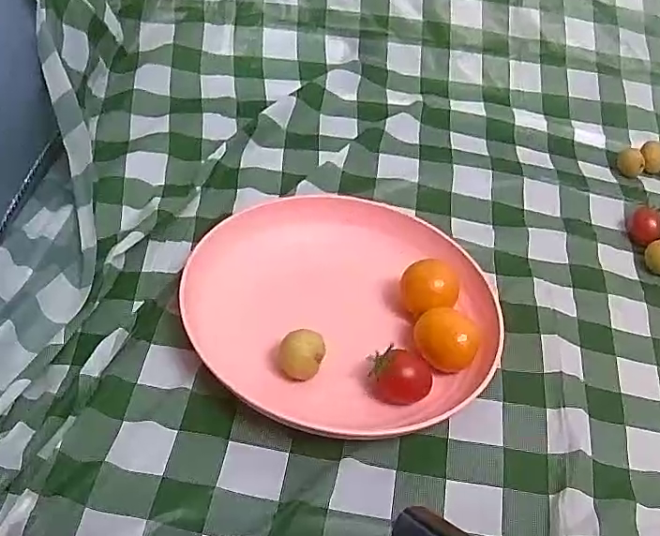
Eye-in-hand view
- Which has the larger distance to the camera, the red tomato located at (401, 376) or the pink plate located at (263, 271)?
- the pink plate
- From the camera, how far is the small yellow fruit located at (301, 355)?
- 0.384 m
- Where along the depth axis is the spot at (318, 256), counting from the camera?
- 0.467 m
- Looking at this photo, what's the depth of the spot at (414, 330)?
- 0.413 m
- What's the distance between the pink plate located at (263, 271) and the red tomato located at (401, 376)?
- 0.123 m
